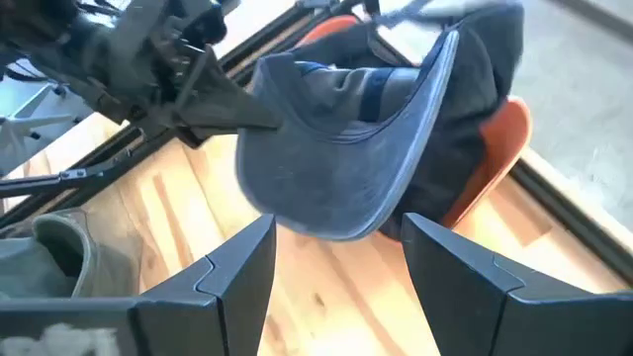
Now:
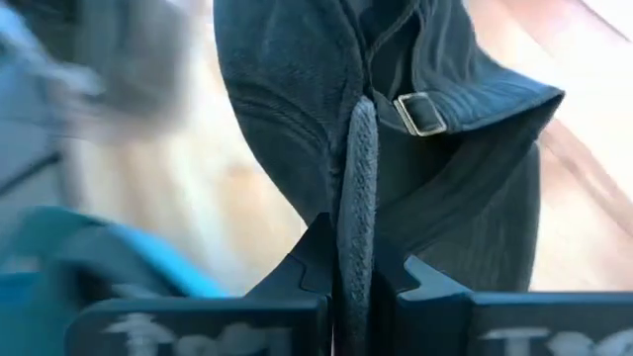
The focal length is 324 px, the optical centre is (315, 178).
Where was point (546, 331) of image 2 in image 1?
on the gripper
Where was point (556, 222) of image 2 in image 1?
out of view
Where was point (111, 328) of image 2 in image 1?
on the gripper
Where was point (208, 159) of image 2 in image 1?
out of view
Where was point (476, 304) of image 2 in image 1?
on the gripper
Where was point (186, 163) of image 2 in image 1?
out of view
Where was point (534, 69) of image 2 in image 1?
out of view
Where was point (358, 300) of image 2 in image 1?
on the gripper
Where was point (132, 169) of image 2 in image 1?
out of view
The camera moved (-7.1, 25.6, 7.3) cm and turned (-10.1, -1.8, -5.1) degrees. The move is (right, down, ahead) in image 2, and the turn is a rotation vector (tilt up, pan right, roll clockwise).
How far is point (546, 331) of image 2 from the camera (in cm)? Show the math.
Match in image 1: it moves with the camera, so can't triangulate
Depth by eye: about 3.5 cm
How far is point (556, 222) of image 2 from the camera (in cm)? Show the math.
Match in image 1: out of view, so can't triangulate
Depth by eye: about 26.5 cm
